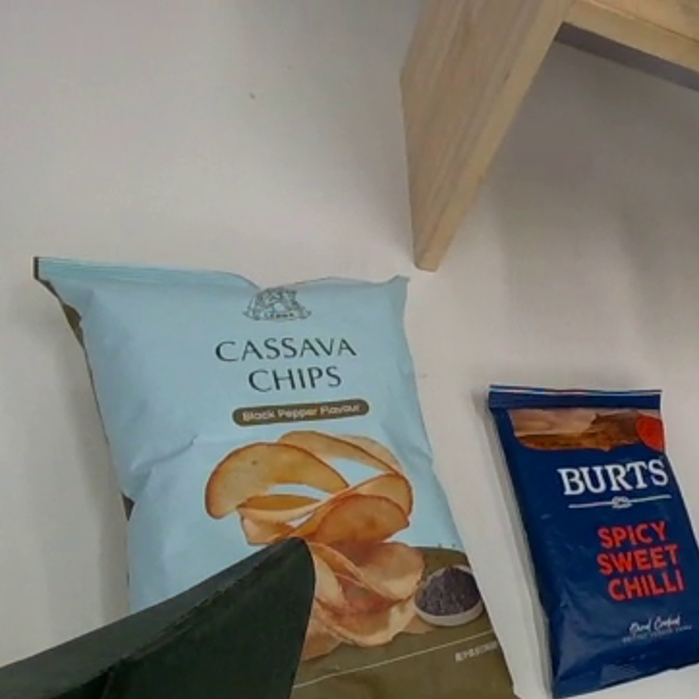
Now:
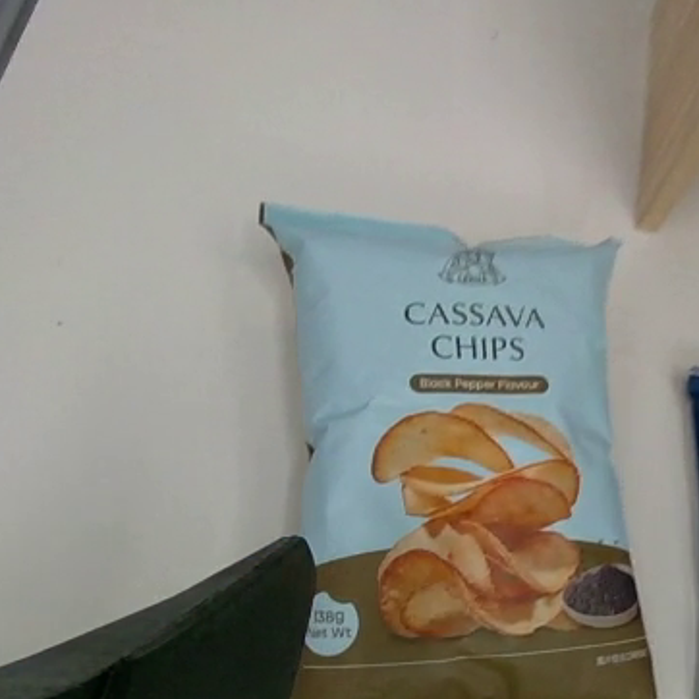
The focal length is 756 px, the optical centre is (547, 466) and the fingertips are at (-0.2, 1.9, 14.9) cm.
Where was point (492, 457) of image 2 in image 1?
[326, 479]
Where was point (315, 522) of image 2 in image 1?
[149, 569]
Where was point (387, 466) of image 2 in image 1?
[221, 500]
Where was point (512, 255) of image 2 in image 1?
[312, 292]
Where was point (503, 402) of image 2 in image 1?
[328, 427]
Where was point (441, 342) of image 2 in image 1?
[258, 376]
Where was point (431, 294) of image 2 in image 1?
[240, 332]
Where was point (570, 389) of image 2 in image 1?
[389, 409]
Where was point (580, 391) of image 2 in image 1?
[397, 410]
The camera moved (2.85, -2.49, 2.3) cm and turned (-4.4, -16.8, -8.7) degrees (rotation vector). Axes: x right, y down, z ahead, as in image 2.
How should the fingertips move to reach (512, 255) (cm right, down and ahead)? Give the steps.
Same point in image 1: (312, 292)
Lens distortion: small
Without the rotation = (312, 292) rotated by (4.4, 16.8, 8.7) degrees = (570, 221)
Disparity in x = 570 - 512 = 58 px
Pixels from centre = 570 - 547 = 23 px
Depth = (focal length * move right - pixels from centre * move ahead) / disparity = (756 * 2.85 - 23 * 2.3) / 58 = (2154.6 - 52.9) / 58 = 2101.7 / 58 = 36.2 cm
Right of the camera = (x - centre x) * depth / focal length = (512 - 547) * 36.2 / 756 = -1.7 cm
Down from the camera = (y - centre y) * depth / focal length = (255 - 466) * 36.2 / 756 = -10.1 cm
From the fingertips = (right, down, depth) - fingertips = (-1.7, -10.1, 36.2) - (-0.2, 1.9, 14.9) = (-1.5, -12.0, 21.3) cm
Would closing now pinch that exact spot? no
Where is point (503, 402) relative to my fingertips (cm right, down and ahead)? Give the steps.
Same point in image 1: (328, 427)
Lens distortion: small
Without the rotation = (328, 427) rotated by (4.4, 16.8, 8.7) degrees = (566, 356)
Disparity in x = 566 - 503 = 63 px
Pixels from centre = 566 - 547 = 19 px
Depth = (focal length * move right - pixels from centre * move ahead) / disparity = (756 * 2.85 - 19 * 2.3) / 63 = (2154.6 - 43.7) / 63 = 2110.9 / 63 = 33.5 cm
Right of the camera = (x - centre x) * depth / focal length = (503 - 547) * 33.5 / 756 = -1.9 cm
Down from the camera = (y - centre y) * depth / focal length = (402 - 466) * 33.5 / 756 = -2.8 cm
From the fingertips = (right, down, depth) - fingertips = (-1.9, -2.8, 33.5) - (-0.2, 1.9, 14.9) = (-1.7, -4.7, 18.6) cm
Would closing now pinch that exact spot? no
